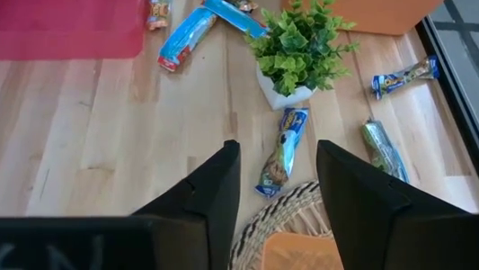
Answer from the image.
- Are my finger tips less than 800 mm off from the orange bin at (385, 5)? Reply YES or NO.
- YES
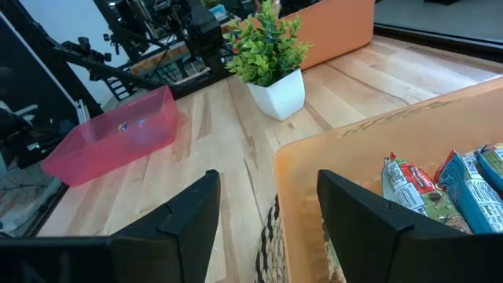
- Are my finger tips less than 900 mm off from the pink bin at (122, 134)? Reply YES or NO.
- YES
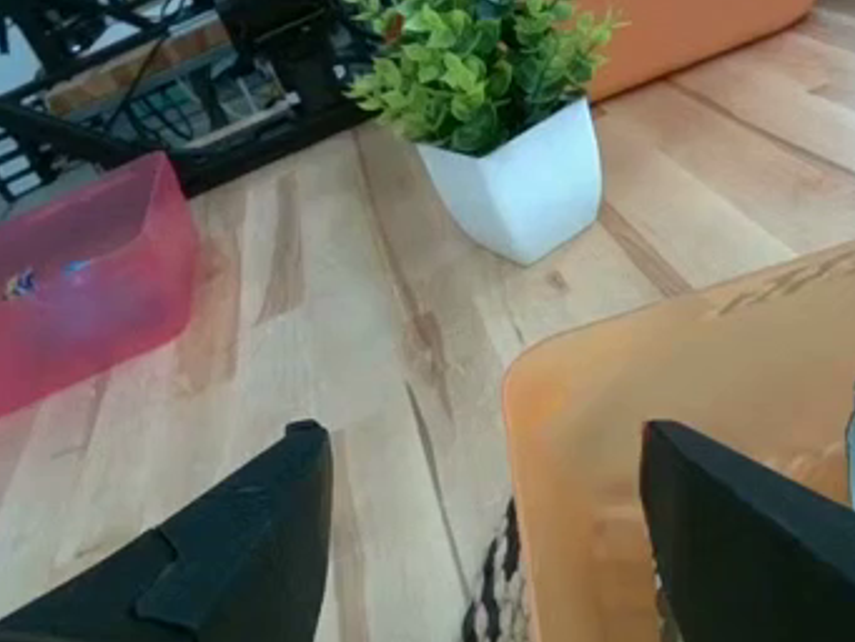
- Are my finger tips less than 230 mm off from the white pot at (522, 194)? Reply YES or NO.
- NO
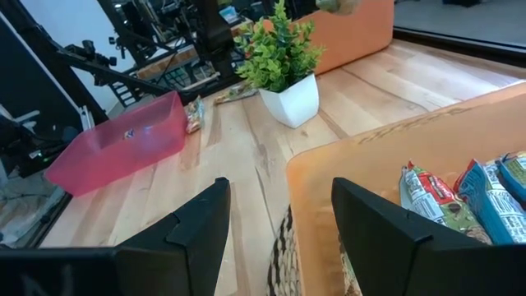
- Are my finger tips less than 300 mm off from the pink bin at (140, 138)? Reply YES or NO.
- NO
